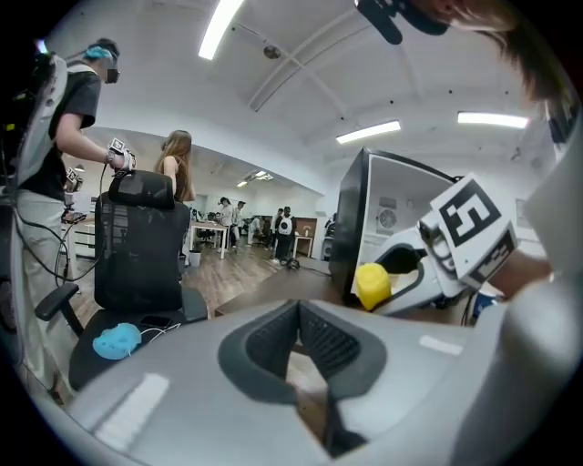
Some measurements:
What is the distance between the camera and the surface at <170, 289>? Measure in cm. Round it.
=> 52 centimeters
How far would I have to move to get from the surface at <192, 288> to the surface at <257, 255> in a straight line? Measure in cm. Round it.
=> 328 centimeters
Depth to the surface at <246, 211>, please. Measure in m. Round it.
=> 4.96 meters
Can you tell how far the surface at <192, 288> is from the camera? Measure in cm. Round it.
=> 50 centimeters
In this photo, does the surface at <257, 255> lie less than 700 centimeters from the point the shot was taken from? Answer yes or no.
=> Yes
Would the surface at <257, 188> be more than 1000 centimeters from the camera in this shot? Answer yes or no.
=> No
